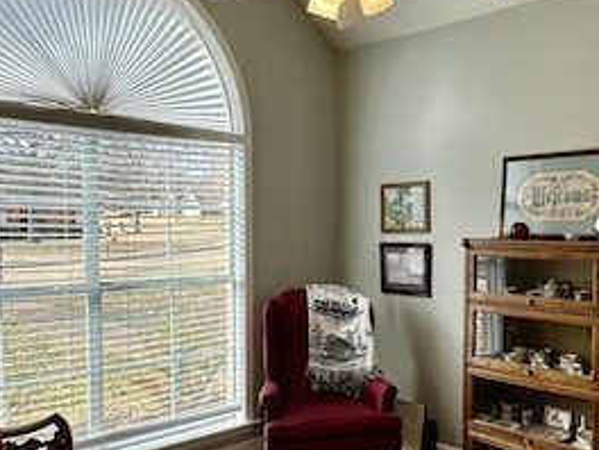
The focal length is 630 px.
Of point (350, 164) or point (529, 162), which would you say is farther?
point (350, 164)

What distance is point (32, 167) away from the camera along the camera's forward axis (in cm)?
343

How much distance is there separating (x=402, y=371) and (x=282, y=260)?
111 centimetres

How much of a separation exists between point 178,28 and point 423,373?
2.58 metres

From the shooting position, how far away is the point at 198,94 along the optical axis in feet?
13.3

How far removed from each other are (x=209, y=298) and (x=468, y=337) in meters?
1.65

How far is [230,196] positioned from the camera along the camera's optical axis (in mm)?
4151

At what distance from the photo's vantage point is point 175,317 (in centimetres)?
393

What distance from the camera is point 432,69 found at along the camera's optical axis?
401 centimetres

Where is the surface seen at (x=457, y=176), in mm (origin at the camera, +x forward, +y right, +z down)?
(3840, 978, -282)

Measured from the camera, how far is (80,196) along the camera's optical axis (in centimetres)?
358

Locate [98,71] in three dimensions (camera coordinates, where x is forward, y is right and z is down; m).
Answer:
(3.64, -1.05, -0.79)

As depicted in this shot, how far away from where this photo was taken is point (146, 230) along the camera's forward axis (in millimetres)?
3824

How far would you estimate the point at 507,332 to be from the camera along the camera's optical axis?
11.2 feet

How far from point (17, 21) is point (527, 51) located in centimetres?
263

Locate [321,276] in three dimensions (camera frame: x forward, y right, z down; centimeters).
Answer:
(455, 17, 39)

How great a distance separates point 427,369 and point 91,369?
2022mm

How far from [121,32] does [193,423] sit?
7.61 feet

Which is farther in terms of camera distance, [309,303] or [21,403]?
[309,303]

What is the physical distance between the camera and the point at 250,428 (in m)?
4.07

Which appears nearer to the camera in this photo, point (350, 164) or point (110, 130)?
point (110, 130)
